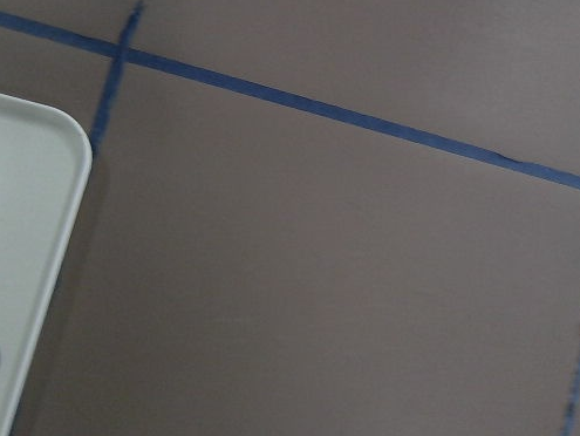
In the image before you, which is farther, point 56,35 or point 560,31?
point 560,31

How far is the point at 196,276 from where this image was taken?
38.8 cm

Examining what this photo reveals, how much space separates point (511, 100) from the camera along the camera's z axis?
41.8 cm

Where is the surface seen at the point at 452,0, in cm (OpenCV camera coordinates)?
(12.6, -16.8, 41.4)

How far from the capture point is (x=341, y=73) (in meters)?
0.403

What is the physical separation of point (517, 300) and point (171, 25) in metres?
0.329

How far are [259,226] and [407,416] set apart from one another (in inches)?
7.04

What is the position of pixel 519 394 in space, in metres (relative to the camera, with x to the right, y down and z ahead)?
(0.177, 0.136, 0.413)

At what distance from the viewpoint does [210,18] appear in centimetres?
39.3

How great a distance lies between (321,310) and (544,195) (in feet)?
0.647

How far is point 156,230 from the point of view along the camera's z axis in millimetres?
385

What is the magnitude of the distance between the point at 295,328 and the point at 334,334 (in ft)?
0.095

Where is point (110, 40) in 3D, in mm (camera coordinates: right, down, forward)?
(-124, -124, 385)

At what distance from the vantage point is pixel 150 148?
38.6 cm

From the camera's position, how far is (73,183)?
37.5 cm

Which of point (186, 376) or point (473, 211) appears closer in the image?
point (186, 376)

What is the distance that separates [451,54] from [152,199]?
24.9 centimetres

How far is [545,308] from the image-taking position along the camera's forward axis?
16.41 inches

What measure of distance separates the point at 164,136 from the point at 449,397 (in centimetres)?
28.4

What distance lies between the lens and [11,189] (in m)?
0.373
